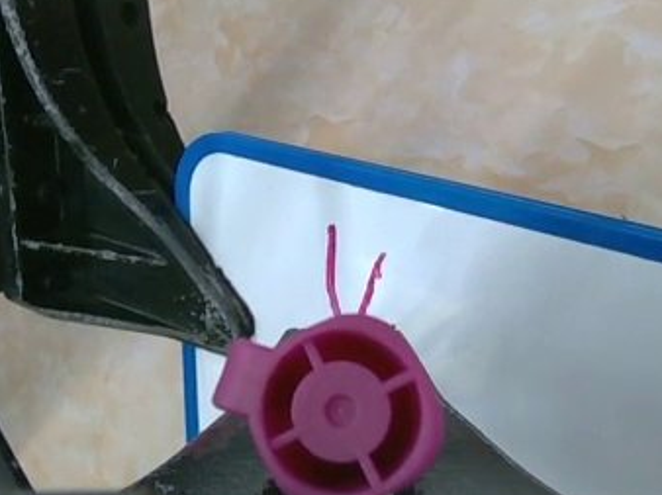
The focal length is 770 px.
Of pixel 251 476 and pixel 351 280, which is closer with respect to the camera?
pixel 251 476

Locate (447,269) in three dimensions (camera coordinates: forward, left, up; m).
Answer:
(0.184, -0.028, -0.005)

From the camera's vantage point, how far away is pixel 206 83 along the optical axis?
1.576 ft

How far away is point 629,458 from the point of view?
167mm

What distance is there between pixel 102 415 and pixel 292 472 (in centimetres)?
36.3

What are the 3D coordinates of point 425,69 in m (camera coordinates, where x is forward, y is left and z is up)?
(0.394, -0.049, 0.092)

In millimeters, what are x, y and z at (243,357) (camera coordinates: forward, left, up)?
(78, 9, -11)

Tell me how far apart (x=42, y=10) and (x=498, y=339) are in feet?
0.523

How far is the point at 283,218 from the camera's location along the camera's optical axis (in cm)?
21.7

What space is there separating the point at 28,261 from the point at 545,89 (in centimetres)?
23.6

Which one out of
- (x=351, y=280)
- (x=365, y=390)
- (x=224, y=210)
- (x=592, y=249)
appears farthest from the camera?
(x=224, y=210)

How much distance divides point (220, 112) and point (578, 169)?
0.224 meters

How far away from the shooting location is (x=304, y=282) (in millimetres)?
221

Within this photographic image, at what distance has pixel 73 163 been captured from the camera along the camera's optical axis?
0.238 metres

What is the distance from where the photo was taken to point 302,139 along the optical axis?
419 mm

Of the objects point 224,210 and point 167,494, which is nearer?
point 167,494

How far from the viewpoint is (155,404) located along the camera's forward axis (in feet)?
1.293

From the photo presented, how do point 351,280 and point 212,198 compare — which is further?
point 212,198

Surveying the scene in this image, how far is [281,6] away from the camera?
18.69 inches

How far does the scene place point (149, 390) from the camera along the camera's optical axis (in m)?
0.400

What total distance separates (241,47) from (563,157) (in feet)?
0.752

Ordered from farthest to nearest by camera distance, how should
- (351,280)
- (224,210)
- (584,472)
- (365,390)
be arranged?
(224,210), (351,280), (584,472), (365,390)

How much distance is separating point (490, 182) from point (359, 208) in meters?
0.166
